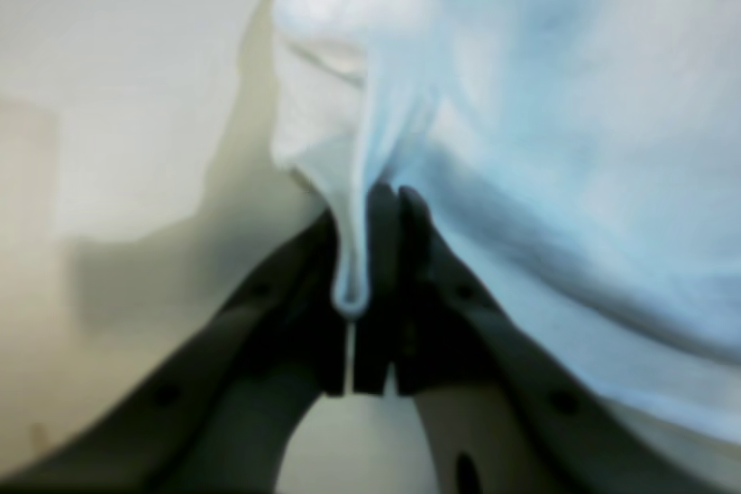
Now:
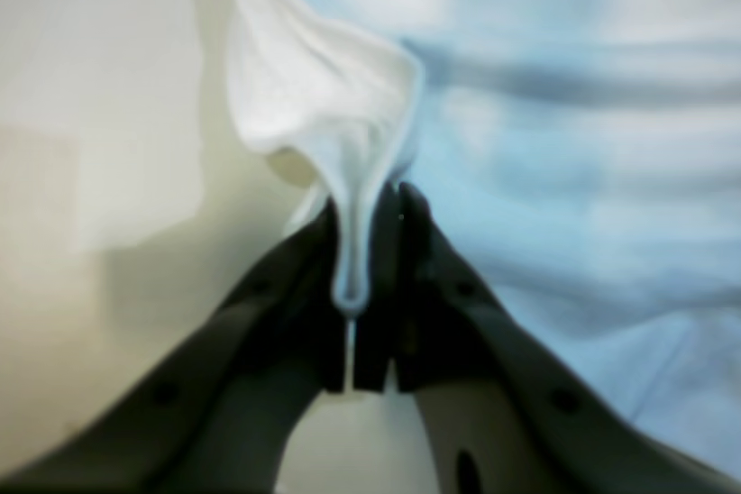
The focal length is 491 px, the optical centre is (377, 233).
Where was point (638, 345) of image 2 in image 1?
hidden
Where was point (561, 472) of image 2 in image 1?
on the gripper
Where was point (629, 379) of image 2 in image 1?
hidden
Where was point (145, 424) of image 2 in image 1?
on the gripper
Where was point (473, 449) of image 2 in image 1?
on the gripper
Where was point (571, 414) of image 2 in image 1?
on the gripper
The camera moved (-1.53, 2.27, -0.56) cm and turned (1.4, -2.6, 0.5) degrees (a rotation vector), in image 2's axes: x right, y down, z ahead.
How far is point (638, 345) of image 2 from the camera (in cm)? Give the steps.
Match in image 1: hidden, so can't triangulate
Depth: about 14.5 cm
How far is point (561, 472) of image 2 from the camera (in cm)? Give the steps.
Match in image 1: it moves with the camera, so can't triangulate
Depth: about 5.3 cm
